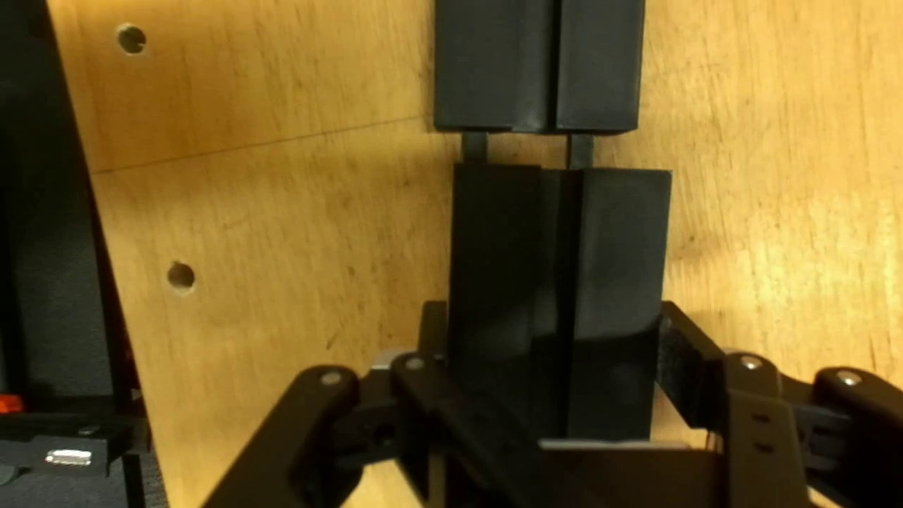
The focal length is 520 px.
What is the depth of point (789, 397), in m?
0.116
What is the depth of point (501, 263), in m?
0.144
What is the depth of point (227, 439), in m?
0.190
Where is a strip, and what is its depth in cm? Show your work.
Pixel: (600, 64)
Opposite edges: (558, 63), (641, 68)
Span in pixels = sqrt((641 - 558)**2 + (68 - 63)**2) = 83 px
True span ~ 2.4 cm
Distance = focal length * true span / span in pixels = 520 * 2.4 / 83 = 15.0 cm
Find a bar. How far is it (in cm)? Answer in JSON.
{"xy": [624, 248], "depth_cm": 14.5}
